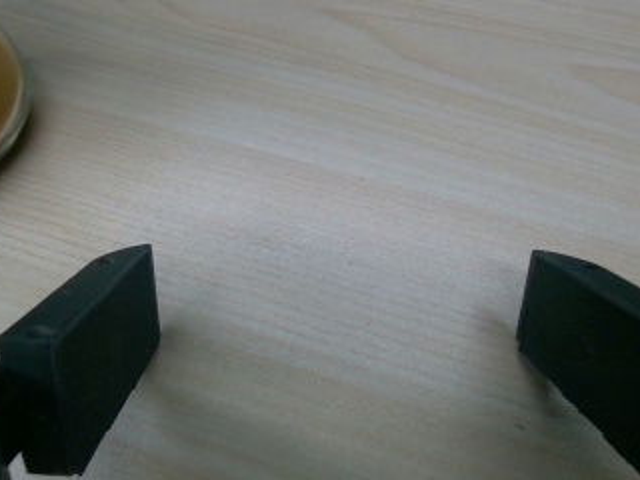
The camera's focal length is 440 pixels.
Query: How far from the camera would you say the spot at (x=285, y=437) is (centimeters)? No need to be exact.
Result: 7cm
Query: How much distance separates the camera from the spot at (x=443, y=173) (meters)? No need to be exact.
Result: 0.09m
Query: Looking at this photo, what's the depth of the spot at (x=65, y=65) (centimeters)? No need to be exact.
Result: 11cm
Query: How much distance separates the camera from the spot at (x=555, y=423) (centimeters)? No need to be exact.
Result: 7cm
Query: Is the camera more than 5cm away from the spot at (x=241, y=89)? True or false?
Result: true
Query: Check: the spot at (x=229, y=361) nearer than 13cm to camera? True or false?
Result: true
